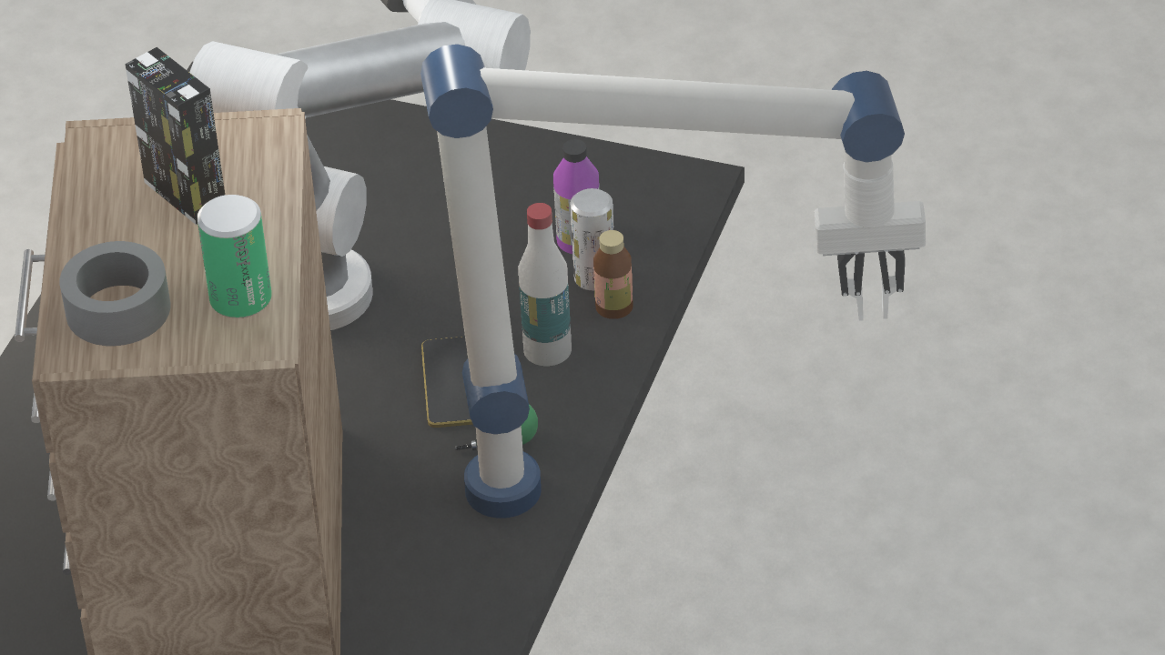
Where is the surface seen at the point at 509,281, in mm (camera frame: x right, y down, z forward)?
(-93, -59, 4433)

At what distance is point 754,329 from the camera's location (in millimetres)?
5467

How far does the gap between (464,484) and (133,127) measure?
23.74 inches

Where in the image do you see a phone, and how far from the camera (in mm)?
[445,382], 4292 mm

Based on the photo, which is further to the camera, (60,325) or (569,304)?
(569,304)

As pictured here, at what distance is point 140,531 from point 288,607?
0.653 feet

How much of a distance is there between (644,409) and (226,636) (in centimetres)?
156.3

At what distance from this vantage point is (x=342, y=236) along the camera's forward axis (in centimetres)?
429.4

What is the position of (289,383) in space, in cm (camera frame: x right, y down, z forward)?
(-30.4, 5.8, 361.4)

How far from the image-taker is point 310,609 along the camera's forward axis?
12.651 feet

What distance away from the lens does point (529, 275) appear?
4223mm

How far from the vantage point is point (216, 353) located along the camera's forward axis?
11.876 feet

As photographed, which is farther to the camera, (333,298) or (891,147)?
(333,298)

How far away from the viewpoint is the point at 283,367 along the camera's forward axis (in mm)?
3600

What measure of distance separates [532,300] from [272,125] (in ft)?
1.638

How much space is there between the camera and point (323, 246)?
428.1 cm

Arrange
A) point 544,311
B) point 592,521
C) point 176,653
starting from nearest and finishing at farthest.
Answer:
point 176,653 < point 544,311 < point 592,521

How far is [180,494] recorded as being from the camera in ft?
12.208
